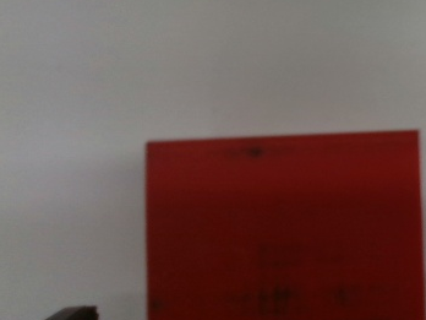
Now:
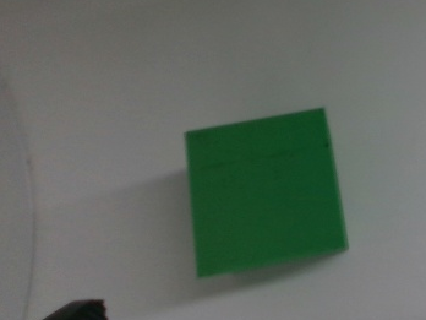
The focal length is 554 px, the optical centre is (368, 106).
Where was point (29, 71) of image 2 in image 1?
out of view
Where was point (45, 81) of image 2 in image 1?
out of view
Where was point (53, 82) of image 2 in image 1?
out of view
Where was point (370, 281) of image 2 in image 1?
out of view
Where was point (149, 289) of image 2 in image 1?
out of view
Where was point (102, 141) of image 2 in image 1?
out of view
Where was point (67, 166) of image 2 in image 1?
out of view
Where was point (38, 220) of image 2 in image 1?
out of view
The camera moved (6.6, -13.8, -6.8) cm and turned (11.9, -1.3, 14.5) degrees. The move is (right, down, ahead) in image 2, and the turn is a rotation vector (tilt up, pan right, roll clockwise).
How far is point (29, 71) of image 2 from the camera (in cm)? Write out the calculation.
Match in image 1: out of view, so can't triangulate
Depth ≈ 25.9 cm
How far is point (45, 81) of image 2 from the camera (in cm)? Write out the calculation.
Match in image 1: out of view, so can't triangulate
Depth ≈ 25.7 cm
